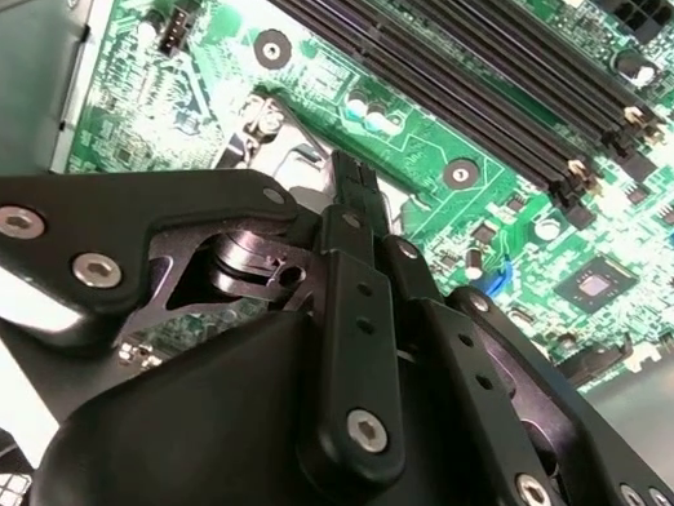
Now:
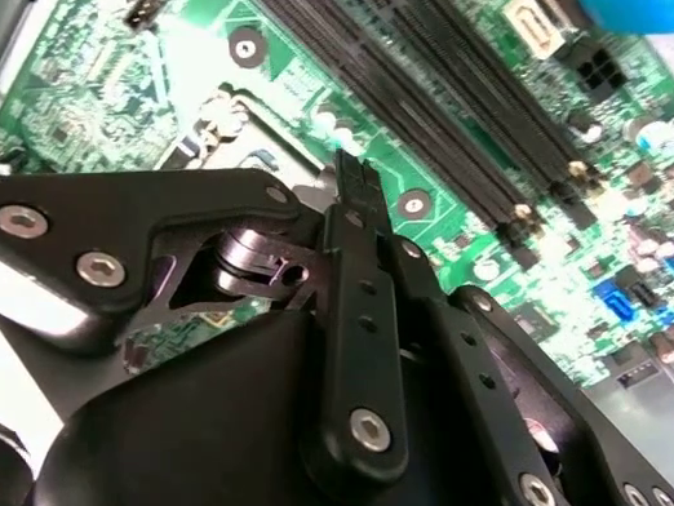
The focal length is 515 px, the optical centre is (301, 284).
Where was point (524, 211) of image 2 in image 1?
[579, 166]
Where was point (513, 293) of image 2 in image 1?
[580, 249]
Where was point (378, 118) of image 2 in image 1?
[409, 96]
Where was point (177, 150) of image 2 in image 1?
[227, 152]
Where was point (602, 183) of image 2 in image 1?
[661, 128]
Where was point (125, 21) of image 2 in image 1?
[160, 47]
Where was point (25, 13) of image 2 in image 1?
[79, 53]
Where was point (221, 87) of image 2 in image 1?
[255, 90]
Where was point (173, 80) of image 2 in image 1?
[211, 92]
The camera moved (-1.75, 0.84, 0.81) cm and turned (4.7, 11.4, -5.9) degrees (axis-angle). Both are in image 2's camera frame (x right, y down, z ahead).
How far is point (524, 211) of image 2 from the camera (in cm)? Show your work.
Match in image 1: (579, 166)
Lens distortion: small
Without the rotation = (579, 166) rotated by (-4.7, -11.4, 5.9) degrees = (463, 239)
Disparity in x = 463 − 524 = -61 px
Pixels from centre = 463 − 301 = 162 px
Depth = (focal length × move right − pixels from centre × move ahead) ÷ disparity = (515 × (-1.75) − 162 × 0.81) ÷ (-61) = (-901.25 − 131.22) ÷ (-61) = -1032.47 ÷ (-61) = 16.9 cm
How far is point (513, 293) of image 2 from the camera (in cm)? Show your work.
Match in image 1: (580, 249)
Lens distortion: small
Without the rotation = (580, 249) rotated by (-4.7, -11.4, 5.9) degrees = (459, 314)
Disparity in x = 459 − 513 = -54 px
Pixels from centre = 459 − 301 = 158 px
Depth = (focal length × move right − pixels from centre × move ahead) ÷ disparity = (515 × (-1.75) − 158 × 0.81) ÷ (-54) = (-901.25 − 127.98) ÷ (-54) = -1029.23 ÷ (-54) = 19.1 cm
